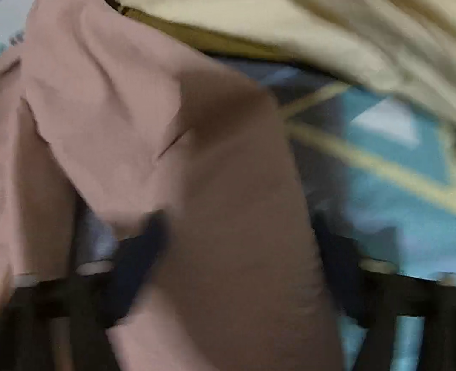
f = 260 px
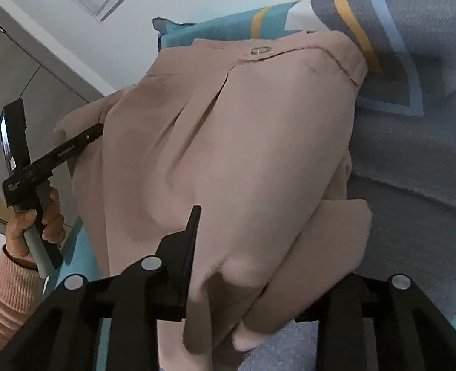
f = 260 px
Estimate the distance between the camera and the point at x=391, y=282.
In camera coordinates, the point at x=391, y=282 has a depth of 67 mm.
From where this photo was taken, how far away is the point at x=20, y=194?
The point at x=20, y=194 is at a depth of 259 mm.
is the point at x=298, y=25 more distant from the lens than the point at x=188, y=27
No
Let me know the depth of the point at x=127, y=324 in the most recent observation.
From where the picture was taken, the point at x=127, y=324 in the most recent observation is about 56 mm away.
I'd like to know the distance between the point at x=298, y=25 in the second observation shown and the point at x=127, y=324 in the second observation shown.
The distance of the point at x=298, y=25 in the second observation shown from the point at x=127, y=324 in the second observation shown is about 226 mm.
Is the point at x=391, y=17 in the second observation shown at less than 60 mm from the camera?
No
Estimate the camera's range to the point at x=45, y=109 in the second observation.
The point at x=45, y=109 in the second observation has a depth from the camera of 1003 mm.
